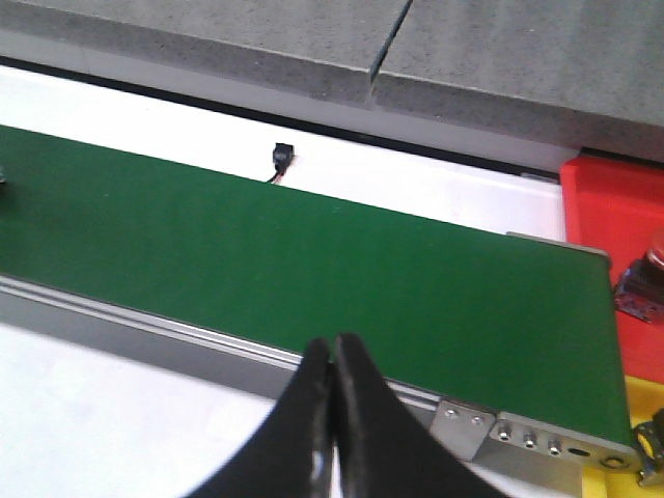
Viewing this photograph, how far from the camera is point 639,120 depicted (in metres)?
0.461

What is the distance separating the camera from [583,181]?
0.518 metres

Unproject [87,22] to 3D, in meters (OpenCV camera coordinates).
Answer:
(-0.277, -0.241, 0.573)

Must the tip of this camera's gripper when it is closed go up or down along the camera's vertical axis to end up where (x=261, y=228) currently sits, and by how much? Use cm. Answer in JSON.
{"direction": "up", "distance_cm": 3.9}

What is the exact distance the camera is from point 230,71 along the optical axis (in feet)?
1.838

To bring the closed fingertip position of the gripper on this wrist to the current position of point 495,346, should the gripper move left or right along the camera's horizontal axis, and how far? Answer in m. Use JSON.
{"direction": "right", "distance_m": 0.100}

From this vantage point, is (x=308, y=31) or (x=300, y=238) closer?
(x=300, y=238)

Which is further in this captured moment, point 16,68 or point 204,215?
point 16,68

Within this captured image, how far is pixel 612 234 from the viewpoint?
489 mm

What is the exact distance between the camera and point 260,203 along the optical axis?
0.404m

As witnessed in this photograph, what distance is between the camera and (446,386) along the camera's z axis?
0.995ft

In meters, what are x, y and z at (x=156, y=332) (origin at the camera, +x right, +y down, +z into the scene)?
(-0.117, 0.061, 0.334)

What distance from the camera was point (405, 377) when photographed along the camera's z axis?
30.7 centimetres

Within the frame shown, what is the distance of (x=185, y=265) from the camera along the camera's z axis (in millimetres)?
359

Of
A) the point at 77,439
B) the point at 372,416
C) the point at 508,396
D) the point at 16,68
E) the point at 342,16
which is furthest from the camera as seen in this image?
the point at 16,68

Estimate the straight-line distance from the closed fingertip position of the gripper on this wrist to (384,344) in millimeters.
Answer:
210

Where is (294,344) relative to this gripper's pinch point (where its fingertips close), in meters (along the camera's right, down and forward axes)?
(-0.027, 0.035, 0.203)

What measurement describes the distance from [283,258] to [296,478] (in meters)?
0.304

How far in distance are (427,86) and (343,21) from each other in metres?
0.151

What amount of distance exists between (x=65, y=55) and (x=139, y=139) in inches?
6.65

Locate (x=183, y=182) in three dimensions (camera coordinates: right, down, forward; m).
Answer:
(-0.125, -0.046, 0.416)

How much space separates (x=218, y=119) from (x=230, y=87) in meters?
0.039

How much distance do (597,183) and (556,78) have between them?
112 millimetres

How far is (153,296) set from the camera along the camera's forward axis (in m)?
0.340

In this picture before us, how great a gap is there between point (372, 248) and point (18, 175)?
0.948 ft

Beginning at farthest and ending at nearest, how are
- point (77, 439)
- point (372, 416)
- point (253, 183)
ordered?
point (253, 183)
point (77, 439)
point (372, 416)

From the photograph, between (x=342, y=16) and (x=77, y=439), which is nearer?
(x=77, y=439)
